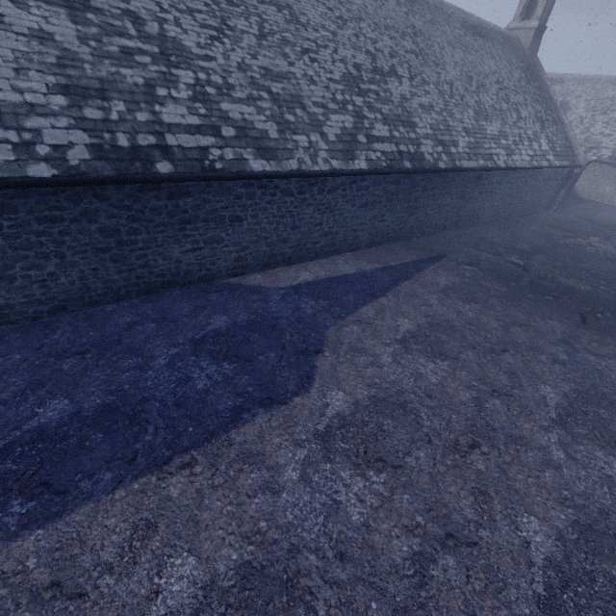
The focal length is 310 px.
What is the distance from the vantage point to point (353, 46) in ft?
35.8

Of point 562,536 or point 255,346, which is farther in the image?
point 255,346

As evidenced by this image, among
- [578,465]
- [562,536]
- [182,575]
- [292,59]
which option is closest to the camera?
[182,575]

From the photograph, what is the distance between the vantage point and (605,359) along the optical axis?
25.8 ft

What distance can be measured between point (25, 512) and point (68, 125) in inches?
246

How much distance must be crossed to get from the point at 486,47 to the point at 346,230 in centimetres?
1551

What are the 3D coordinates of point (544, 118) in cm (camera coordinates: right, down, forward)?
(1423, -1139, 1855)

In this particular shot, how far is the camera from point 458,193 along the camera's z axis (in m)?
13.6

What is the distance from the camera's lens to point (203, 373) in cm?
591

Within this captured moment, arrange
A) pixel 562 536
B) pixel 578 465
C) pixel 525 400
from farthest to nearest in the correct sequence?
pixel 525 400 > pixel 578 465 > pixel 562 536

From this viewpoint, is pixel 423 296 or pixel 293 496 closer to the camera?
pixel 293 496

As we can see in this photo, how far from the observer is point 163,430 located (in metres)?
4.88

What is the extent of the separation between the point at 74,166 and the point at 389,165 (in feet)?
27.9

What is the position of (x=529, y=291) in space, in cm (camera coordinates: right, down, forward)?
(759, -58, 1054)

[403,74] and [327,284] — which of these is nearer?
[327,284]

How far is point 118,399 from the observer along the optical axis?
5.23 meters

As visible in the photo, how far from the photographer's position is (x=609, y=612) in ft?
12.1

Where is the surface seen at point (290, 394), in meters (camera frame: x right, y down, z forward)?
(-0.33, 1.61, 5.77)

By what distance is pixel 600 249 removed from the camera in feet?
50.1

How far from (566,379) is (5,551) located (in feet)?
33.0

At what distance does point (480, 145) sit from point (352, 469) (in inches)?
586

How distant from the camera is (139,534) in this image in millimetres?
3762

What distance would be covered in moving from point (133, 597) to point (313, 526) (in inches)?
82.7
